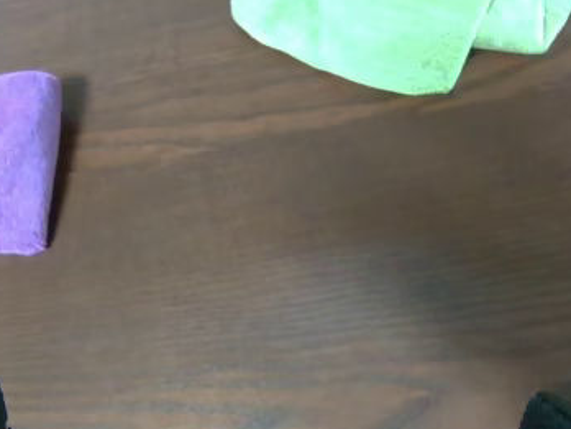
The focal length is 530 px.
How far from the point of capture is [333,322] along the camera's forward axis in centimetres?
30.5

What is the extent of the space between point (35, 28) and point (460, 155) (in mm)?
367

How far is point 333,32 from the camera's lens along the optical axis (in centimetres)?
38.1

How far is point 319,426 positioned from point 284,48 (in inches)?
10.20

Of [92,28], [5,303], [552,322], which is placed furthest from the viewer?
[92,28]

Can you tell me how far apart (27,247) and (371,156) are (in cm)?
23.6

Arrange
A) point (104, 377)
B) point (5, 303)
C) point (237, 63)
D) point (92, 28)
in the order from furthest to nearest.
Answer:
point (92, 28), point (237, 63), point (5, 303), point (104, 377)

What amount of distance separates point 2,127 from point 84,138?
0.184 feet

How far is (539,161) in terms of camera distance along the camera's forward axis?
0.330 m

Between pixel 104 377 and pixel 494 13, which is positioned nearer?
pixel 104 377

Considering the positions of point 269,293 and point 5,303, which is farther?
point 5,303

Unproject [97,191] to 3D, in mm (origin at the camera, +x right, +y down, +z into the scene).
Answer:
(-132, -16, 370)

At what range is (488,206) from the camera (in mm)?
322

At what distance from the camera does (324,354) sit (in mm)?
298

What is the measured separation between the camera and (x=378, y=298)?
0.307 meters

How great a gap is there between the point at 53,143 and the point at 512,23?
314 millimetres

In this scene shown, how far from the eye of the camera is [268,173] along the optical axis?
0.355m

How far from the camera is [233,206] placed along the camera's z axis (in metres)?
0.348

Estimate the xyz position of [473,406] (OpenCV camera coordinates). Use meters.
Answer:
(0.097, 0.099, 0.275)

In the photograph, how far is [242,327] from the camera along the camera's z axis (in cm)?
31.2

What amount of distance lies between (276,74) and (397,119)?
9.5cm

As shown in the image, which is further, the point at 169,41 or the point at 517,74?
the point at 169,41

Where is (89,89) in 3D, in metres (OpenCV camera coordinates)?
(-0.154, -0.098, 0.414)
